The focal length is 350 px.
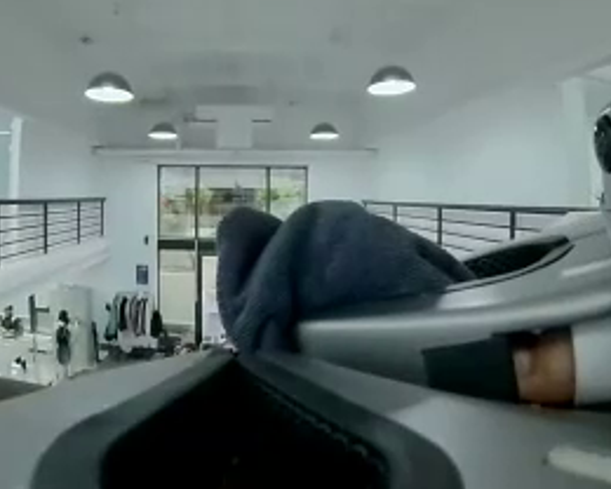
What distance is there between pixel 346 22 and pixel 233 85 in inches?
101.67

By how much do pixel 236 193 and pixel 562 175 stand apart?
614.9 cm

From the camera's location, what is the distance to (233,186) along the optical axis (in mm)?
7738

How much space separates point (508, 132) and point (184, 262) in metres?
6.585

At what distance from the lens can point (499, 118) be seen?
387.6 cm

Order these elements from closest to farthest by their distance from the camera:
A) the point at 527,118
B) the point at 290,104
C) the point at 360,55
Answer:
the point at 527,118
the point at 360,55
the point at 290,104

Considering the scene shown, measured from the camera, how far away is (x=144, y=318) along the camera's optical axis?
718.8 cm

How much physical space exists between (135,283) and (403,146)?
6197 mm

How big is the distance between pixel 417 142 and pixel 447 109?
112.0cm

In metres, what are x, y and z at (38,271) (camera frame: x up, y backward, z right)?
(-0.488, -3.955, -3.498)

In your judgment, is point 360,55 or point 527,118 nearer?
point 527,118

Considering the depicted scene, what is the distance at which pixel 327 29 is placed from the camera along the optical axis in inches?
164.36

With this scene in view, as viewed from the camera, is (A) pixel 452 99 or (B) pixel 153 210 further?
(B) pixel 153 210

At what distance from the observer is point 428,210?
5561mm

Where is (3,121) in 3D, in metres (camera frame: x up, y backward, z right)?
(1.615, -3.635, -4.172)

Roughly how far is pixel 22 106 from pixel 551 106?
6156 millimetres

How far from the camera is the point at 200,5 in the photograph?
11.336ft

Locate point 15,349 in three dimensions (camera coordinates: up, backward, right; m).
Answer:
(-1.653, -3.967, -3.930)

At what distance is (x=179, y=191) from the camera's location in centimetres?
747.0

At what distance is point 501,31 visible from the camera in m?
3.270

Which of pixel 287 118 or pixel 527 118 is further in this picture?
pixel 287 118

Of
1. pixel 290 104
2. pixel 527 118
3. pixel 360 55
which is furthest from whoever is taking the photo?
pixel 290 104

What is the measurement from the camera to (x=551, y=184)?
3.321 metres
